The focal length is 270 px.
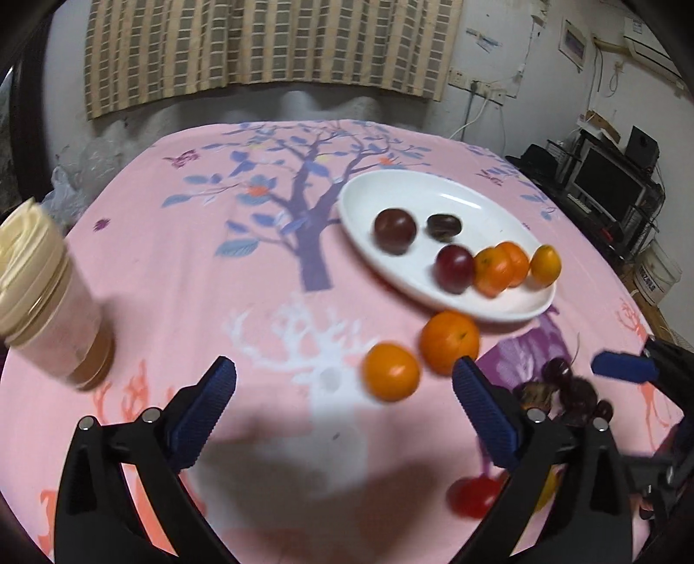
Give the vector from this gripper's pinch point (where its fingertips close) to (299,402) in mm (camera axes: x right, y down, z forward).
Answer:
(-27, 37, 21)

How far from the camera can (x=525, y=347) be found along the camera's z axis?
19.4 cm

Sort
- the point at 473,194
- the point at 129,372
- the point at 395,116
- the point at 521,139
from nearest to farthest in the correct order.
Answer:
the point at 129,372
the point at 473,194
the point at 395,116
the point at 521,139

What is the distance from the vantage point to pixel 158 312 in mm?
173

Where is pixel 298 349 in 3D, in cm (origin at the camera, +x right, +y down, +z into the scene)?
(-3.1, 4.3, 17.7)

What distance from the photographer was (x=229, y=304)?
0.19m

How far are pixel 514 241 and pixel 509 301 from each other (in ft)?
0.40

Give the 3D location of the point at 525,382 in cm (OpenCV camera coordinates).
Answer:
(14.1, 7.5, 16.2)

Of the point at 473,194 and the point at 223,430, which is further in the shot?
the point at 473,194

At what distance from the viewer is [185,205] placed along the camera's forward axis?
0.885ft

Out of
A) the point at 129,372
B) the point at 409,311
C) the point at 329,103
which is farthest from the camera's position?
the point at 329,103

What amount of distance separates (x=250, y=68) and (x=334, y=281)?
0.81 metres

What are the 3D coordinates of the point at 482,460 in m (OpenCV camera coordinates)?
(0.093, 0.117, 0.133)

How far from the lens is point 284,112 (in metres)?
0.85

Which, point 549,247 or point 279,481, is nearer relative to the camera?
point 279,481

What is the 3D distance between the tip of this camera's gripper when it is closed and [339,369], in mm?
46

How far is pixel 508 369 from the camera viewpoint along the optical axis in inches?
7.15

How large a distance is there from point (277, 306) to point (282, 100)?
0.96 meters

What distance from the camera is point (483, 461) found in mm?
132

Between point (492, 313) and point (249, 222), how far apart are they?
0.24 meters

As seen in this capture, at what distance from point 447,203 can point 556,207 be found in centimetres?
34.4

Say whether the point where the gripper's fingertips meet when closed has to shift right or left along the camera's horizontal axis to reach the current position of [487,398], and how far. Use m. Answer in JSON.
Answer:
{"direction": "right", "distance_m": 0.050}

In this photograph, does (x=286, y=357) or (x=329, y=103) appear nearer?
(x=286, y=357)

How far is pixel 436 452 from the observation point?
0.451ft

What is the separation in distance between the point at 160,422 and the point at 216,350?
0.11m

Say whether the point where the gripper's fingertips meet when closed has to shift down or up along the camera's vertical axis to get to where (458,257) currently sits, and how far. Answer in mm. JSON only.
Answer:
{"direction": "up", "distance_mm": 58}

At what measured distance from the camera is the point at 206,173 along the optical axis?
0.33m
